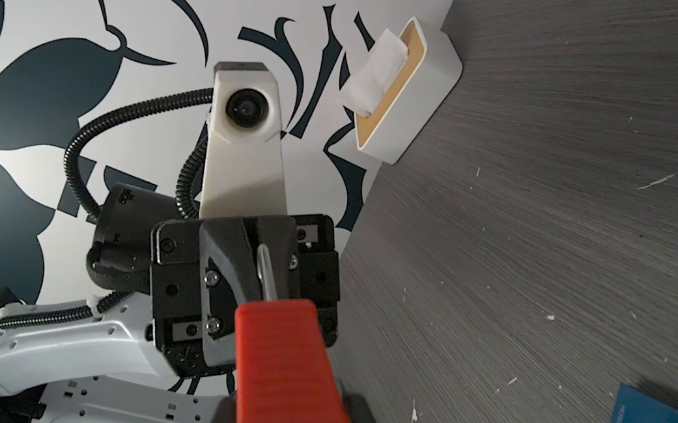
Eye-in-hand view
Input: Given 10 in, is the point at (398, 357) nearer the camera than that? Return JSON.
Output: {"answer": false}
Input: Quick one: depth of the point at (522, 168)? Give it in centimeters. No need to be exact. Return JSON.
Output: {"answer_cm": 44}
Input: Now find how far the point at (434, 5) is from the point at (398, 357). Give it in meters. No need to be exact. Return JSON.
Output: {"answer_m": 0.55}
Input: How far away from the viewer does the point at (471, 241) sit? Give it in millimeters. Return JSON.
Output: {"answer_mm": 476}
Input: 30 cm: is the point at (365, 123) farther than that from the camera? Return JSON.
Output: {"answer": true}
